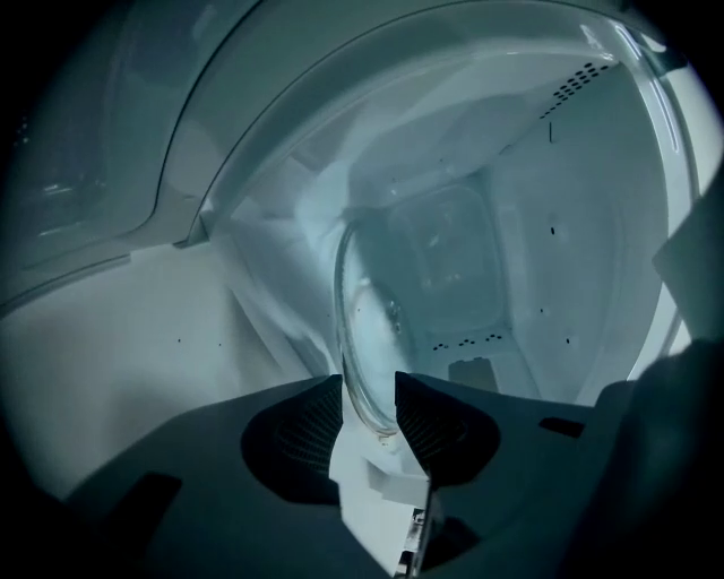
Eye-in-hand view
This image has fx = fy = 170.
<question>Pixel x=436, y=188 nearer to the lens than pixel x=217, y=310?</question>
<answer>no</answer>
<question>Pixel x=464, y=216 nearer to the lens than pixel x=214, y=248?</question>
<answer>no</answer>
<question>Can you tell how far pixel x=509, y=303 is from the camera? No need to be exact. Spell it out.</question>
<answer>twenty-four centimetres</answer>
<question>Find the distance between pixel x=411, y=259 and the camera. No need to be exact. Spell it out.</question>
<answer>twenty-eight centimetres</answer>
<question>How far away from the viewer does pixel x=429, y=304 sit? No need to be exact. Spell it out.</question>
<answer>thirty centimetres</answer>
